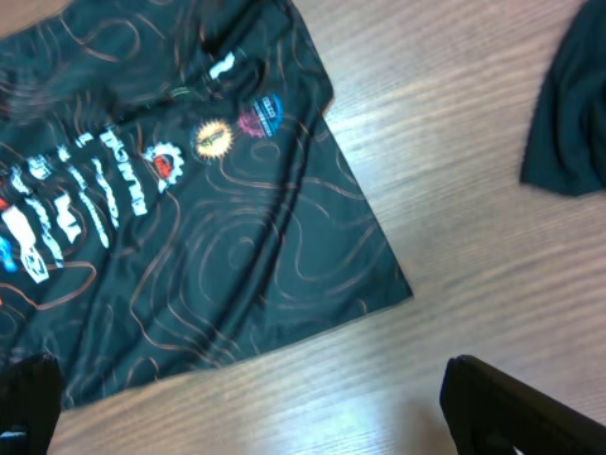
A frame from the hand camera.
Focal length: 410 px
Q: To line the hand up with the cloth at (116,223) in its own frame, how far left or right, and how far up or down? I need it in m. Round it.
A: 0.14 m left, 0.10 m down
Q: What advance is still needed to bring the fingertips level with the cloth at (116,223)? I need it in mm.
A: 299 mm
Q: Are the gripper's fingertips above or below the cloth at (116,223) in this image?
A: below
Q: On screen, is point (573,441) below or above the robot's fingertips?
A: below
